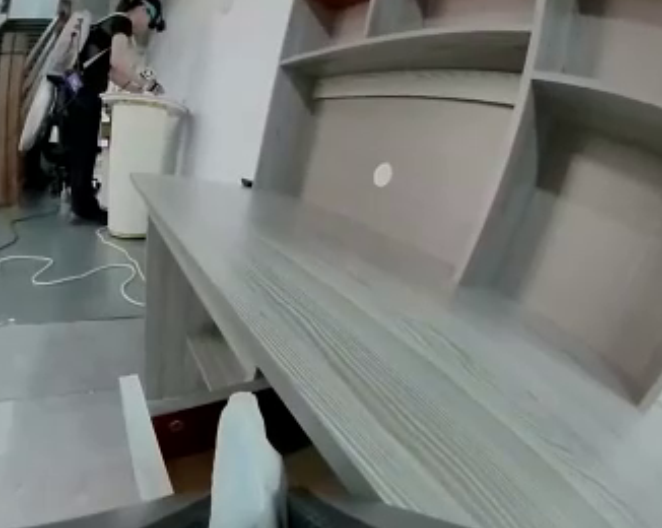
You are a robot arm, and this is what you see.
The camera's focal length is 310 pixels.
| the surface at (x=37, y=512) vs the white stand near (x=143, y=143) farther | the white stand near (x=143, y=143) |
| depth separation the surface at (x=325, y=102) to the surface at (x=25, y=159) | 113.8 cm |
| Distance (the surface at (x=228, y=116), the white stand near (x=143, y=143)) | 49.4 cm |
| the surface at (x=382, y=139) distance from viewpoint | 67.5 cm |
